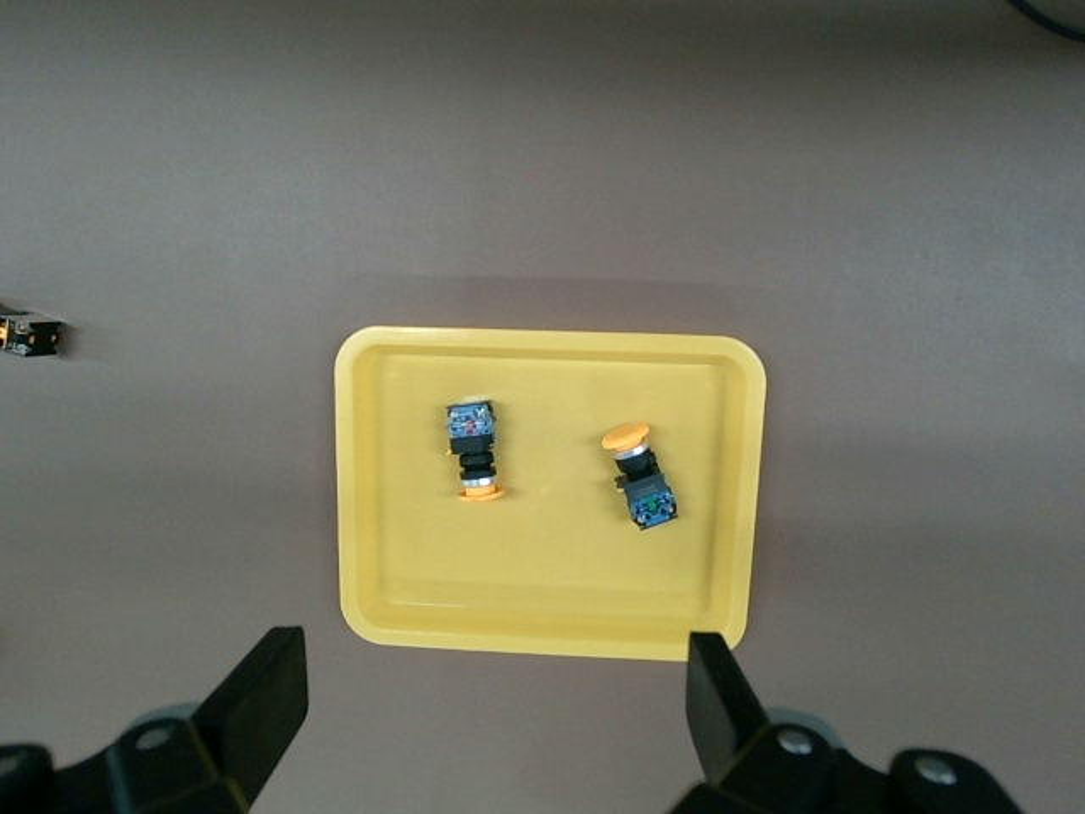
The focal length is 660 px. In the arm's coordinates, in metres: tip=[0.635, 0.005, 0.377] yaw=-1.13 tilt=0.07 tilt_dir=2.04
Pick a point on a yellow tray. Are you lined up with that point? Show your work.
Yellow tray: at (545, 568)
Where the gripper would land: (562, 427)
Error right in the picture: about -0.016 m
Error up in the picture: about -0.121 m
Picture right, in the arm's axes = (cos(yaw), sin(yaw)) = (cos(-1.13), sin(-1.13)) = (0.427, -0.904)
Picture up, in the arm's axes = (-sin(yaw), cos(yaw)) = (0.904, 0.427)
Move = error right * picture right + error up * picture up = -0.016 * (0.427, -0.904) + (-0.121) * (0.904, 0.427) = (-0.116, -0.037) m
Goal = tip + move = (0.635, 0.005) + (-0.116, -0.037) = (0.519, -0.032) m
Distance to move = sqrt((-0.116)^2 + (-0.037)^2) = 0.122 m
Lined up (within 0.02 m)? 0.122 >= 0.02, so no
